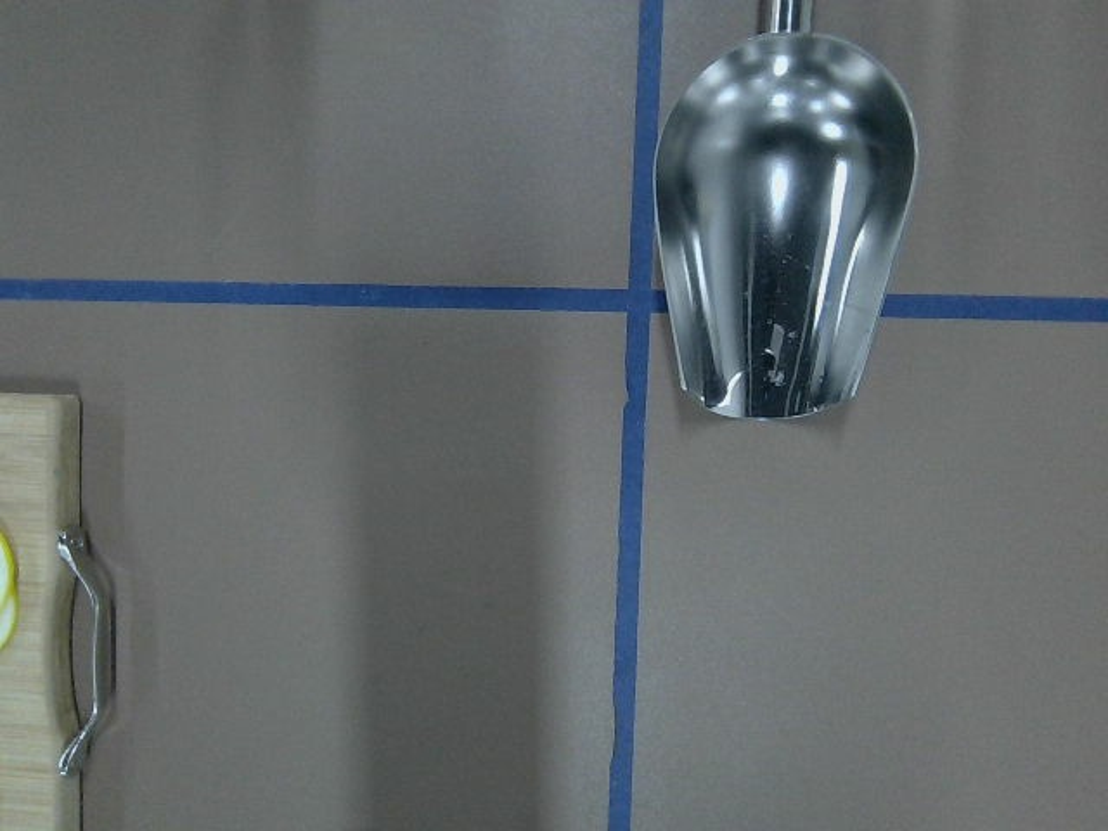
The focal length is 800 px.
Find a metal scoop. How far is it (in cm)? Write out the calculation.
Location: (785, 208)
Edges: (657, 209), (909, 209)
Span in pixels = 909 - 657 = 252 px
Real span ≈ 9.5 cm
Distance = focal length × real span / span in pixels = 800 × 9.5 / 252 = 30.2 cm
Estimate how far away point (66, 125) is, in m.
0.374
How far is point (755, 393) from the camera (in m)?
0.326
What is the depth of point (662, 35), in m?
0.344
